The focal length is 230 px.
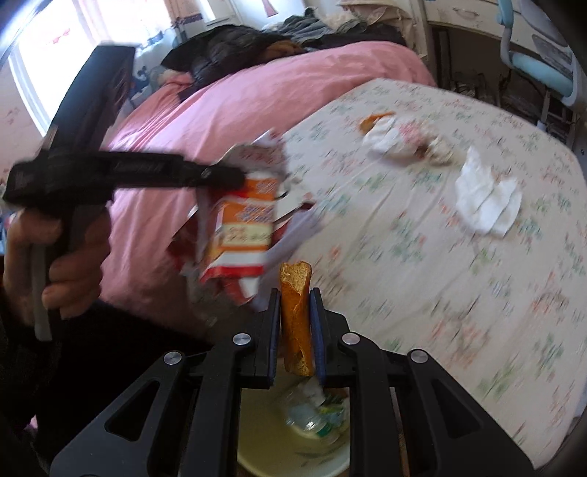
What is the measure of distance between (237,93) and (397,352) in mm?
510

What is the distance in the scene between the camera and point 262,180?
17.5cm

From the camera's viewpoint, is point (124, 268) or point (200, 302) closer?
point (124, 268)

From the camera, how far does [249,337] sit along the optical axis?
75mm

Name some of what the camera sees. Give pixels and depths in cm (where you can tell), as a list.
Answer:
- snack wrapper (241, 228): 15.7 cm
- plastic bottle (315, 418): 37.4 cm
- yellow basin (278, 455)

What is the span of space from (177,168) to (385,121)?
9.30 inches

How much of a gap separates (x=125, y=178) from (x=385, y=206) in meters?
0.197

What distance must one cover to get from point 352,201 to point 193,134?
0.297 meters

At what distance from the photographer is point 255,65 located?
28.47 inches

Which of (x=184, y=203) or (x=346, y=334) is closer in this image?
(x=346, y=334)

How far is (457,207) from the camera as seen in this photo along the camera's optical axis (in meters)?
0.168

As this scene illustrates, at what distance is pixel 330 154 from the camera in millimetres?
260

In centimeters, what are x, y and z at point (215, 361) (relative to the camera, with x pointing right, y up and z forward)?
(-2.5, -4.0, 6.3)

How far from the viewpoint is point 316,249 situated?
185mm

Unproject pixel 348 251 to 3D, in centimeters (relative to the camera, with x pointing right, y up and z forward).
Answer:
(4.4, -1.0, 17.6)

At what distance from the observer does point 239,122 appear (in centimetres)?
32.9

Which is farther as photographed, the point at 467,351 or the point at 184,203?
the point at 184,203

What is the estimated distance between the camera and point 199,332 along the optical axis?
380mm
